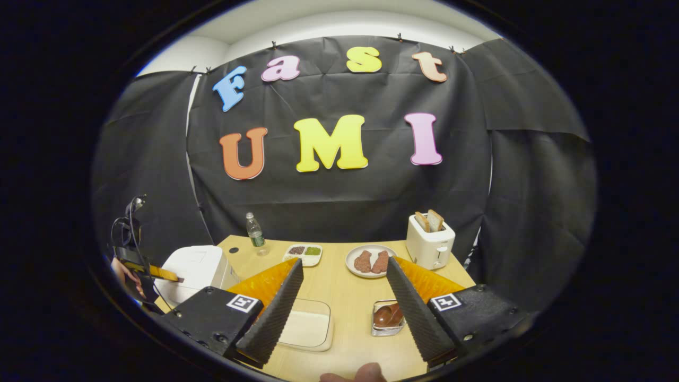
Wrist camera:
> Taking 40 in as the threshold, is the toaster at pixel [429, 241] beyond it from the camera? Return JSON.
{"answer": false}
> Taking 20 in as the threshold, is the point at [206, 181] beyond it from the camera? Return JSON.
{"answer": true}
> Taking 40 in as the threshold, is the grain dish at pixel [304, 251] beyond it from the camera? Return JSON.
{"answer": false}
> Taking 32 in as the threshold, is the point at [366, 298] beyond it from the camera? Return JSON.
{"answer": false}
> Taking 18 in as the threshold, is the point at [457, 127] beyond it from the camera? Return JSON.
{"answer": true}
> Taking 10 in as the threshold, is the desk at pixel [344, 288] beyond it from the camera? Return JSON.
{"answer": true}
